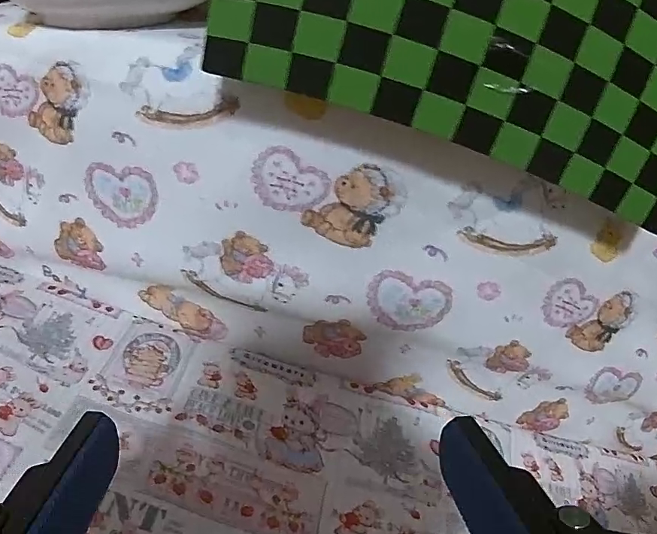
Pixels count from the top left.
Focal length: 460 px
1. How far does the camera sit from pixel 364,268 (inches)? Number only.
7.5
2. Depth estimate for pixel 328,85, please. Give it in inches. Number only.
5.0
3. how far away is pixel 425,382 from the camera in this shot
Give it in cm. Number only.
22.6
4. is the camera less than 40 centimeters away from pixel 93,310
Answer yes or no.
yes
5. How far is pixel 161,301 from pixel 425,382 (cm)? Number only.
13.9
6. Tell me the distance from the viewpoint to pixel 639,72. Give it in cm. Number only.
10.8
